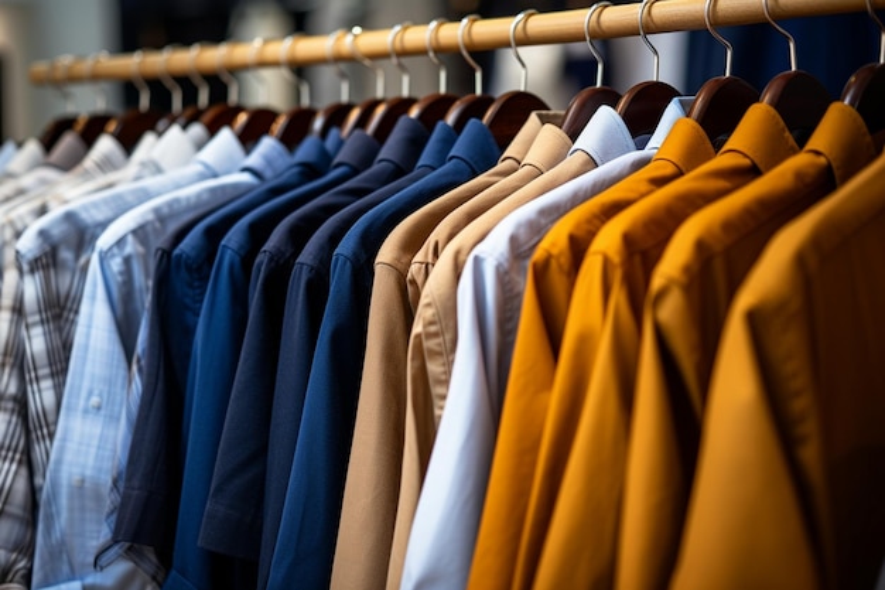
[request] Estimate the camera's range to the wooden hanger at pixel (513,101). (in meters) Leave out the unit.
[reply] 1.59
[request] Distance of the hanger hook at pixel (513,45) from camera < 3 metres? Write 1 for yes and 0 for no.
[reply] 1
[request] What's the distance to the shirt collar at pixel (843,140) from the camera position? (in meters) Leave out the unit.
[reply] 1.27
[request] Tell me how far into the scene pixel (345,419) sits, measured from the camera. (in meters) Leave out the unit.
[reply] 1.39
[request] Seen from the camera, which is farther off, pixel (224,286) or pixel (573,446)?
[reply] pixel (224,286)
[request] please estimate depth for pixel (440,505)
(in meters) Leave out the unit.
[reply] 1.25
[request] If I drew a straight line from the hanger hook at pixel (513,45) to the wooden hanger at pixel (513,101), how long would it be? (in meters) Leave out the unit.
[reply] 0.06
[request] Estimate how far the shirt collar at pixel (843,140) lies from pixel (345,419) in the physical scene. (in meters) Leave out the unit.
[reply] 0.48
